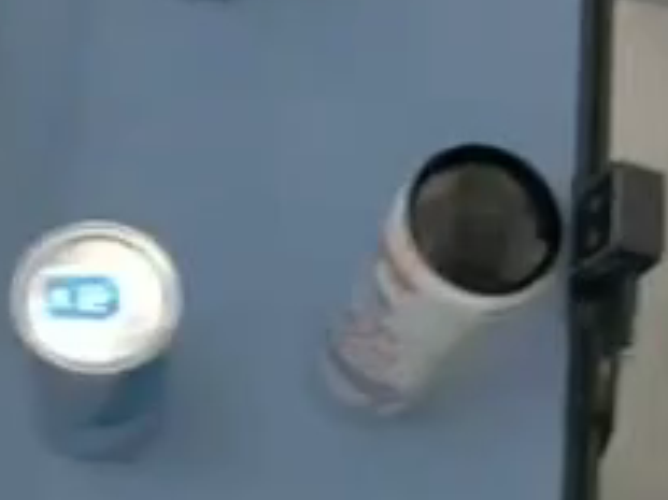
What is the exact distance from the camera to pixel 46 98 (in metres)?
0.496

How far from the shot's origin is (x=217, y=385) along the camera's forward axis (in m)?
0.460

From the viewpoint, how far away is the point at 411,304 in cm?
36.2

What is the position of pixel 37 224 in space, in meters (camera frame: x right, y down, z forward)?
(-0.134, -0.011, 0.470)

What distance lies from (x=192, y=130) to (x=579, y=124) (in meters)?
0.205

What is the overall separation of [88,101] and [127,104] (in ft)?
0.060

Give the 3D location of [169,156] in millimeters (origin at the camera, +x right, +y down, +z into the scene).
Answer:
(-79, -43, 500)

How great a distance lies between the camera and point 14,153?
0.481 metres

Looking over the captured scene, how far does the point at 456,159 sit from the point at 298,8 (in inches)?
8.90

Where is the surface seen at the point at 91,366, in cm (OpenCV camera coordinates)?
(-7.4, 3.6, 31.5)

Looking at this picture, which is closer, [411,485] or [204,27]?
[411,485]

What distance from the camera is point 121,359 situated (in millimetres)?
318

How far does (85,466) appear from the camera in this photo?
0.430 metres

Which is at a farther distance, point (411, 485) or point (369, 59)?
point (369, 59)

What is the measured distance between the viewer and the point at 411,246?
13.56 inches

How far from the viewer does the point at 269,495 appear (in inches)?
17.53

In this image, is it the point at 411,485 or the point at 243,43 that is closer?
the point at 411,485

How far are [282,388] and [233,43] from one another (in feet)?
0.588

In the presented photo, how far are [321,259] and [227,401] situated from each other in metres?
0.084

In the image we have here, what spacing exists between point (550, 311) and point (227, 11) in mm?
220

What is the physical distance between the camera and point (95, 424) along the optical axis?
37.5 cm
